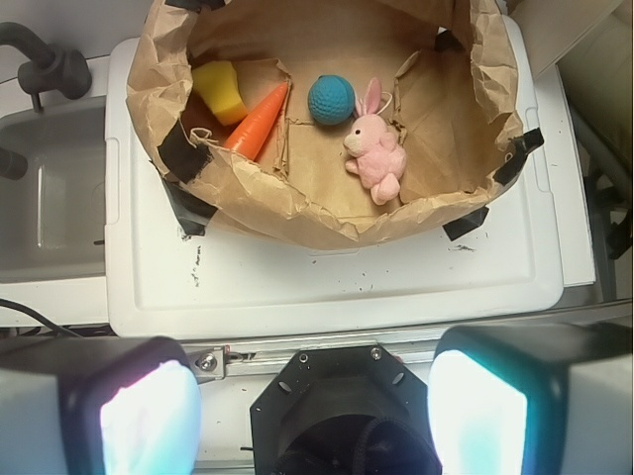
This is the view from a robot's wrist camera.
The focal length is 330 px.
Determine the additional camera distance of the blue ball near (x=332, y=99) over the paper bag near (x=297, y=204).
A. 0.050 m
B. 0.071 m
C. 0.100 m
C
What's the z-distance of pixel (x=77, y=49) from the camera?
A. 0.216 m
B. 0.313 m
B
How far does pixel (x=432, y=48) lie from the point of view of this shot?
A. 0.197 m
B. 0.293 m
B
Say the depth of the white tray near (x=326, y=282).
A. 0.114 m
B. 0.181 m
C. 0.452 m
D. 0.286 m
D
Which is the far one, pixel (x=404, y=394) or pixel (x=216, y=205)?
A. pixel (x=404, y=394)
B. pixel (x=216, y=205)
A
